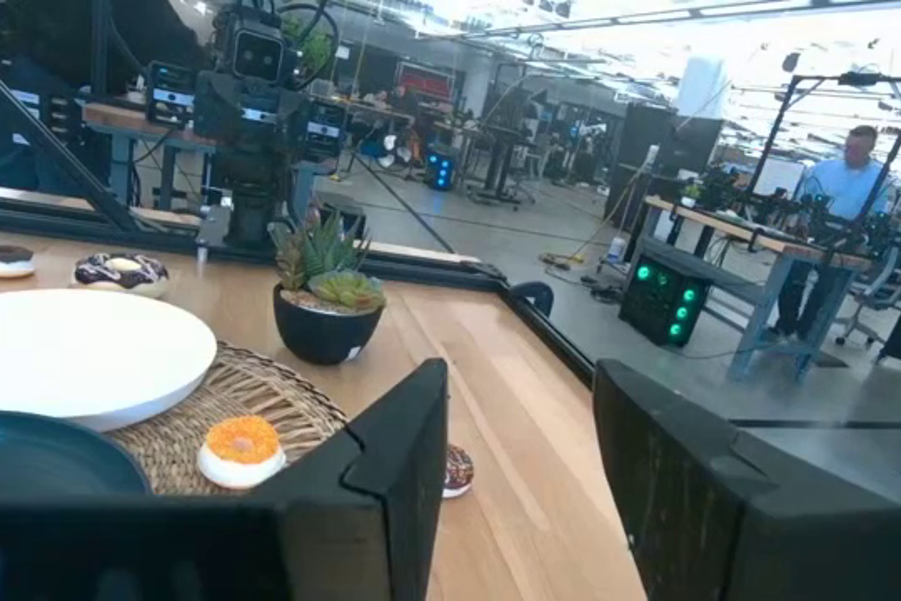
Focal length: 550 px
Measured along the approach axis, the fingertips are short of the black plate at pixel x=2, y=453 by 13.1 centimetres.
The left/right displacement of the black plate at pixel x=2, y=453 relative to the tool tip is 24.4 centimetres left.
